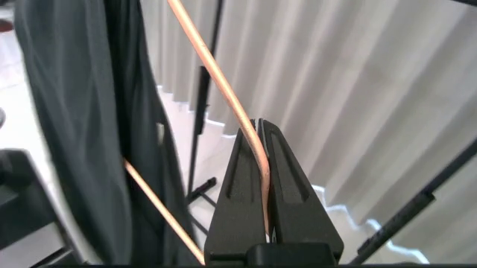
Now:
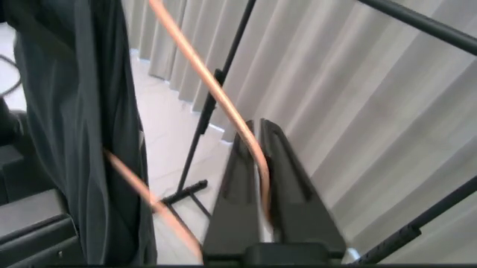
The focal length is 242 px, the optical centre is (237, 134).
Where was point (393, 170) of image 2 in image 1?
[400, 135]
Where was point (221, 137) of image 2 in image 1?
[223, 131]
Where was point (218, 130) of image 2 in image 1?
[218, 125]
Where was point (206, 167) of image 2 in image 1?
[213, 164]
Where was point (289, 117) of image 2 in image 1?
[285, 103]
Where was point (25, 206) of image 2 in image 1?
[24, 247]
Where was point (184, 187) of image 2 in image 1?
[194, 189]
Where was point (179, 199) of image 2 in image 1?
[191, 201]
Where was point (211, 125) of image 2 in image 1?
[209, 121]
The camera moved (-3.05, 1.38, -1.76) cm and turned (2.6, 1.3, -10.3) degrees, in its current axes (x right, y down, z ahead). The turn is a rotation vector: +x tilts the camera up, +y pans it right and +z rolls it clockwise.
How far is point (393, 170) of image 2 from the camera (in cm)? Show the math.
Match in image 1: (400, 135)
Lens distortion: small
With the camera's turn undone = (400, 135) rotated by (-2.6, -1.3, 10.3) degrees = (389, 174)
Parallax in x = 389 − 393 = -4 px, too small to triangulate
Depth by eye ≈ 108.6 cm
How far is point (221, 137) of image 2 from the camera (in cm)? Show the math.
Match in image 1: (223, 131)
Lens distortion: small
With the camera's turn undone = (223, 131) rotated by (-2.6, -1.3, 10.3) degrees = (217, 139)
Parallax in x = 217 − 221 = -4 px, too small to triangulate
Depth by eye ≈ 172.2 cm
